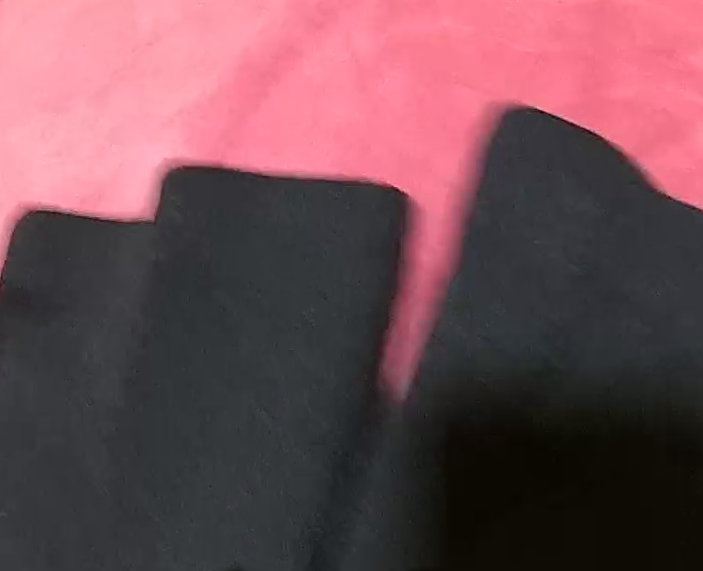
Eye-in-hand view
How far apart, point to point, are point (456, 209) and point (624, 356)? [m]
0.068 metres
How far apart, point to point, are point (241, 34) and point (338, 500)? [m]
0.244 metres
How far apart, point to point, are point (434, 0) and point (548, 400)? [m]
0.184 metres
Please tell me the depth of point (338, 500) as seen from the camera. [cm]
14.8 centimetres
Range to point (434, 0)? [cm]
23.2 centimetres
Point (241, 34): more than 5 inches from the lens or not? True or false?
True
